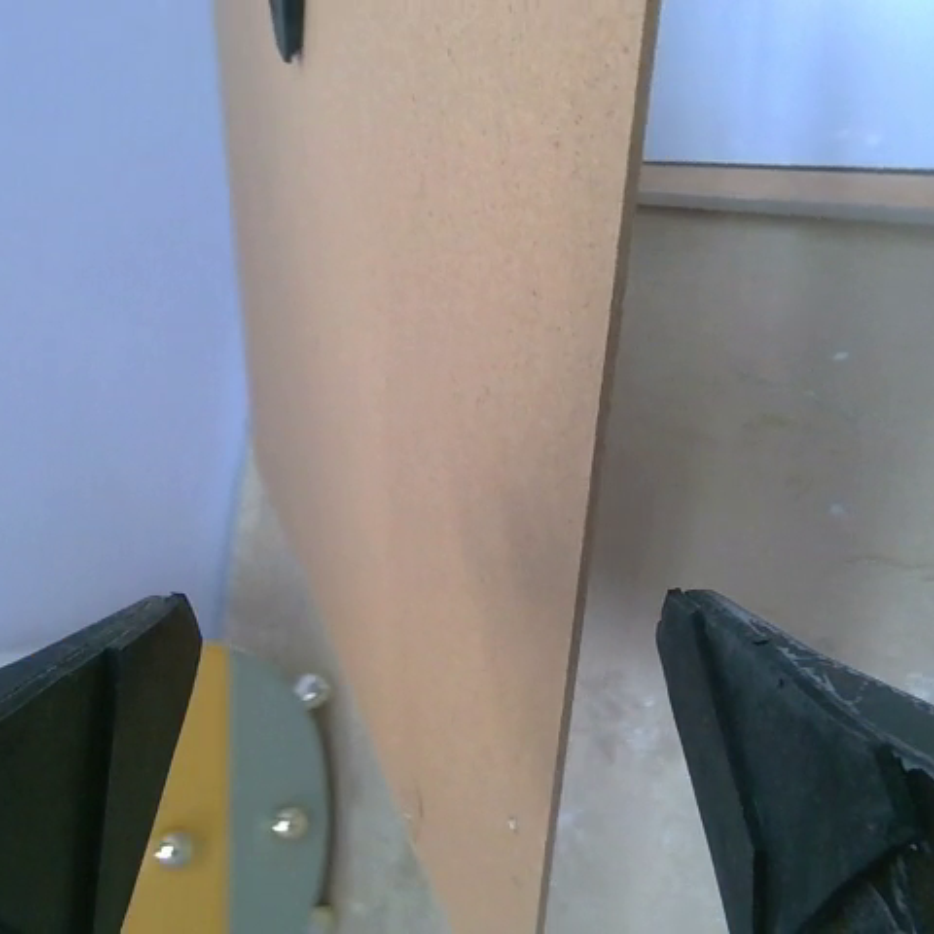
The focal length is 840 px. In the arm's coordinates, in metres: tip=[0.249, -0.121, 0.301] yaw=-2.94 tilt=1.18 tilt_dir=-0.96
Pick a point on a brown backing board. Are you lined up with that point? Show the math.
Brown backing board: at (436, 146)
Spot straight below the gripper: (546, 618)
Gap right in the picture: about -0.016 m
Gap up in the picture: about 0.103 m
Picture right, in the arm's axes = (cos(yaw), sin(yaw)) = (cos(-2.94), sin(-2.94)) = (-0.980, -0.200)
Picture up, in the arm's axes = (-sin(yaw), cos(yaw)) = (0.200, -0.980)
Move = gap right * picture right + gap up * picture up = -0.016 * (-0.980, -0.200) + 0.103 * (0.200, -0.980) = (0.036, -0.098) m
Target = tip + move = (0.249, -0.121) + (0.036, -0.098) = (0.285, -0.219) m
Length of the move = sqrt(0.036^2 + (-0.098)^2) = 0.104 m
Lined up (within 0.02 m)? 0.104 >= 0.02, so no
